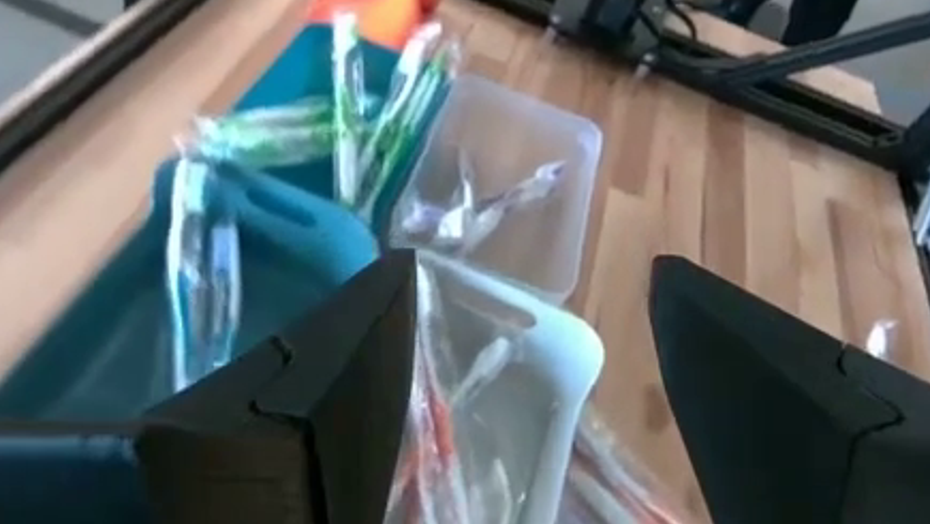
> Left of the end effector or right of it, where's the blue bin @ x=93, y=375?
Left.
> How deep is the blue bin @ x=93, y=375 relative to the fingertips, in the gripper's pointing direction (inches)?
8.7 in.
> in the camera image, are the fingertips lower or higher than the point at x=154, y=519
Higher.
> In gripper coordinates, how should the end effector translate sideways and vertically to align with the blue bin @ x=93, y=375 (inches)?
Left 8.7 in and down 7.0 in.
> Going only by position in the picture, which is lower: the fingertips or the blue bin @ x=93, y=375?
The blue bin @ x=93, y=375.
